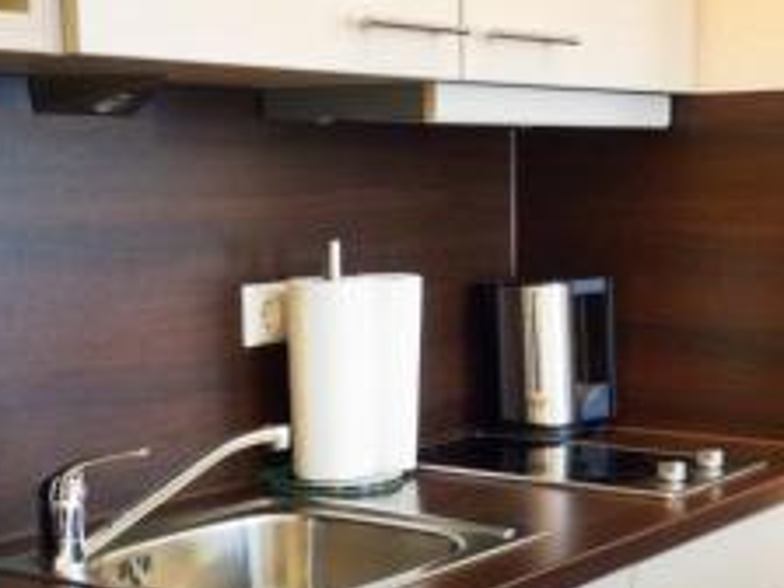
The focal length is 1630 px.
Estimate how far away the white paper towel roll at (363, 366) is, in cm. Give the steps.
Edge pixels: (358, 274), (356, 487)
Physical size ≈ 27.8 cm
Size in pixels = √((358 − 356)² + (487 − 274)²) = 213 px
Depth = focal length × physical size / size in pixels = 1630 × 27.8 / 213 = 212.7 cm
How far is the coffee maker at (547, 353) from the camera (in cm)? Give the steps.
Edge pixels: (554, 280), (554, 430)
Physical size ≈ 23.4 cm
Size in pixels = 430 − 280 = 150 px
Depth = focal length × physical size / size in pixels = 1630 × 23.4 / 150 = 254.3 cm
